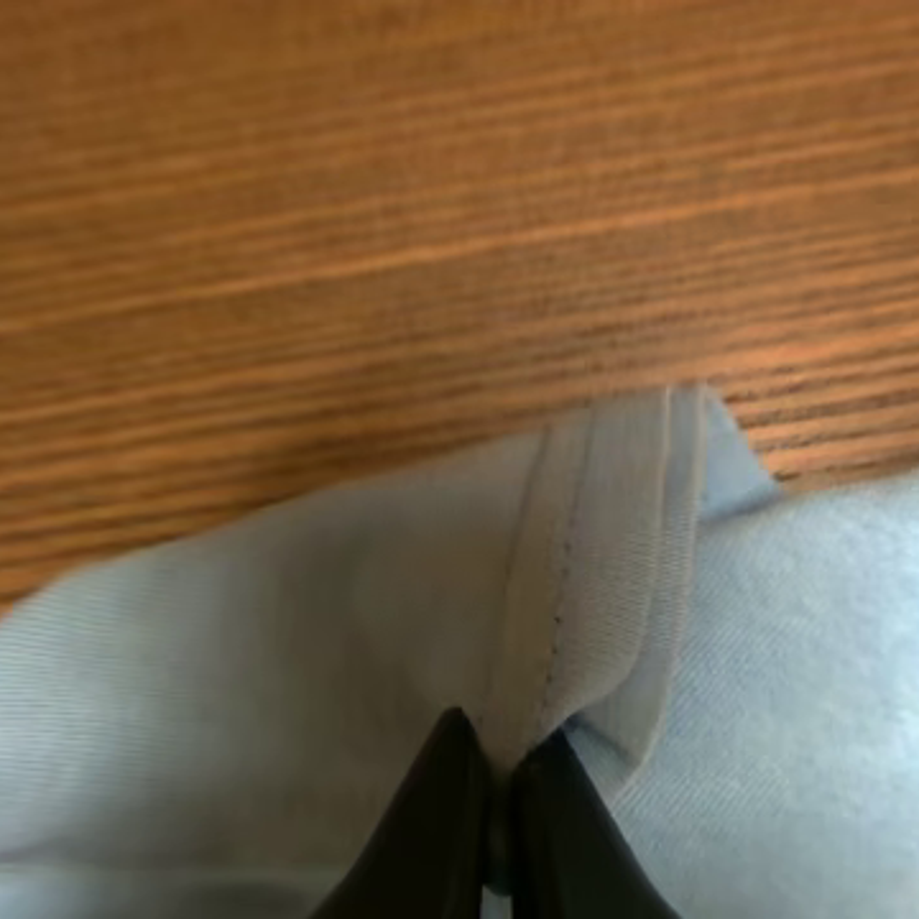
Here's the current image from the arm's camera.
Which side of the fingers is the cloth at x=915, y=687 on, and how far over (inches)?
Right by 2.0 in.
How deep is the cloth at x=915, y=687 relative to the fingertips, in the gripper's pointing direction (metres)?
Approximately 0.010 m.
